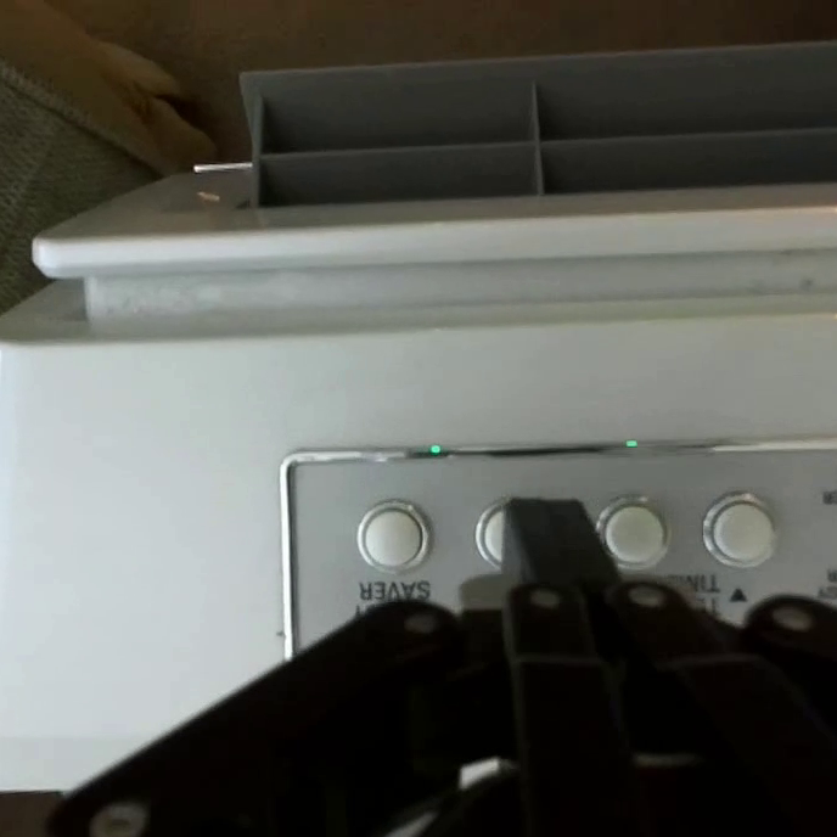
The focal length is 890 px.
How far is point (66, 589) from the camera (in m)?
0.21
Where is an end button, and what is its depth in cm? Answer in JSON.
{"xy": [393, 538], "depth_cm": 19.6}
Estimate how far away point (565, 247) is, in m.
0.19
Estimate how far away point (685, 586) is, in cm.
19.1
